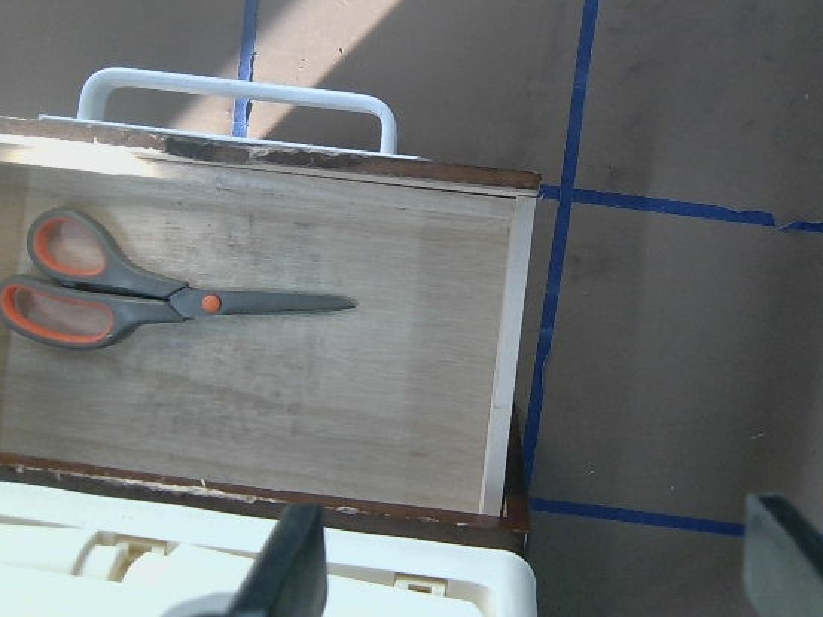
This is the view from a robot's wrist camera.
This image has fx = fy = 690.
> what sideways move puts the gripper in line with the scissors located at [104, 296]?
Left: 22.2 cm
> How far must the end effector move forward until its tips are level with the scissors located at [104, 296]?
Approximately 22.3 cm
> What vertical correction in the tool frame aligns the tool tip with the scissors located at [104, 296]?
Up: 1.6 cm
